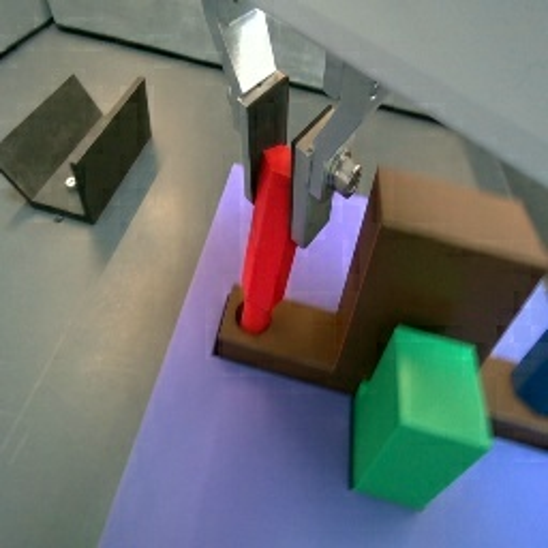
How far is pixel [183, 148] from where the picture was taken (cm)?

36.3 cm

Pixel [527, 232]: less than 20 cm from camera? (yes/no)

yes

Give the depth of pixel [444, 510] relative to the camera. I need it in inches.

5.8 in

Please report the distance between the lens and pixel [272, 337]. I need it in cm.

17.4 cm

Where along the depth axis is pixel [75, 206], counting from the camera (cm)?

29.3 cm

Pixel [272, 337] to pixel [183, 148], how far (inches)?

9.7 in

